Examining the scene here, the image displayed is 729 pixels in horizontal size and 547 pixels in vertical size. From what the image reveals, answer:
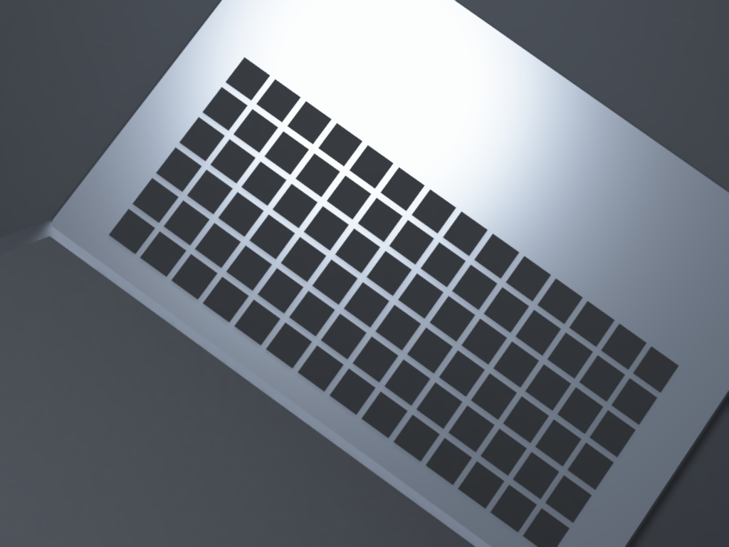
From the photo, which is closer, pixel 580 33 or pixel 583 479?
pixel 583 479

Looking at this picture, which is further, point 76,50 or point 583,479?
point 76,50

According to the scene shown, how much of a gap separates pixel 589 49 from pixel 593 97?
32 millimetres

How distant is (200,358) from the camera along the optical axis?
38.8 cm

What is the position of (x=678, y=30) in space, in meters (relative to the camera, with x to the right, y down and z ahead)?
(0.165, -0.127, 0.439)

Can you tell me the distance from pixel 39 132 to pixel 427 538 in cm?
27.6

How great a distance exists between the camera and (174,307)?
407mm

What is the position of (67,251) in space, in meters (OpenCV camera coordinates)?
(-0.141, -0.010, 0.398)

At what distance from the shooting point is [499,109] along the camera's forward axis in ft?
1.379

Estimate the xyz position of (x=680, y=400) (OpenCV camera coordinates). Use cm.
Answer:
(15.4, 6.2, 40.8)

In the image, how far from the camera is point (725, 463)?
1.370 feet

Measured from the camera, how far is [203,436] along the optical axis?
0.343 metres

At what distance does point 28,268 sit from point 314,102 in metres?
0.157

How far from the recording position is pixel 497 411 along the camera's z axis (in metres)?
0.405

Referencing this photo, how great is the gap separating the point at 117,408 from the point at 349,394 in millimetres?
118

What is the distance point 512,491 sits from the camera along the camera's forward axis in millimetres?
401

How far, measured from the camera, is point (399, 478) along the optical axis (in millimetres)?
402

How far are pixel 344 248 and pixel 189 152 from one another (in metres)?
0.091

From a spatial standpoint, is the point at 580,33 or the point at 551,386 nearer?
the point at 551,386

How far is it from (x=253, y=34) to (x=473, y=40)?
111 millimetres

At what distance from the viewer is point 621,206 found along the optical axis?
1.368 ft
